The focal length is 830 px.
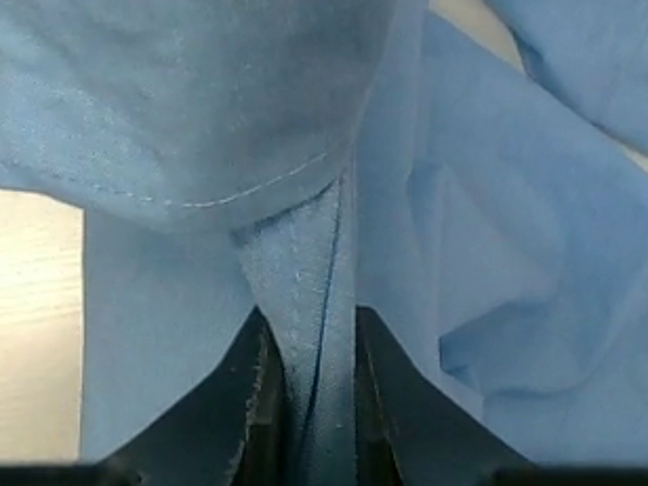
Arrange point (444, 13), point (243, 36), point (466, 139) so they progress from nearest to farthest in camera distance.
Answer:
point (243, 36), point (466, 139), point (444, 13)

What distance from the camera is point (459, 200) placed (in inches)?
15.85

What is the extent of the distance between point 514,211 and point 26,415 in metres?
0.269

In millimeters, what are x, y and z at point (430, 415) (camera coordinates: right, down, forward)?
(12, 20, 94)

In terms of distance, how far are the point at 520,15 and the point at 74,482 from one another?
18.52 inches

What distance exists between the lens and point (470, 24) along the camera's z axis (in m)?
0.465

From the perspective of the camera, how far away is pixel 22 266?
419 mm

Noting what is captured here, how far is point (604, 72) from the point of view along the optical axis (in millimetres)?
482

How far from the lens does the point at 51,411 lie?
16.81 inches

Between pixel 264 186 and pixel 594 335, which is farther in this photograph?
pixel 594 335

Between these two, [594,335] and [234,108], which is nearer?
[234,108]

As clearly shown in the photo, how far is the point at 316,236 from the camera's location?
0.117m

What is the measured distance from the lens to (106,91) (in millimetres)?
119

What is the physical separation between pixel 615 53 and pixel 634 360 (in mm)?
179

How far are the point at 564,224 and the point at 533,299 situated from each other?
42mm

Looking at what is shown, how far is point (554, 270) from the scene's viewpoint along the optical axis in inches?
16.89

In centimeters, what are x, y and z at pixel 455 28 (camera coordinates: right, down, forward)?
(6.9, -11.3, 42.8)

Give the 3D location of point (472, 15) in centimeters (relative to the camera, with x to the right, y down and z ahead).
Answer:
(8.4, -12.9, 46.4)

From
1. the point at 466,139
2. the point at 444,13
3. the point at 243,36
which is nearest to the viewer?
the point at 243,36

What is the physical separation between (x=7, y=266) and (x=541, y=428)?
293mm

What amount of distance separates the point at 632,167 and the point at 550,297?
8.2 centimetres

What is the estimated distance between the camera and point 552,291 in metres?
0.434
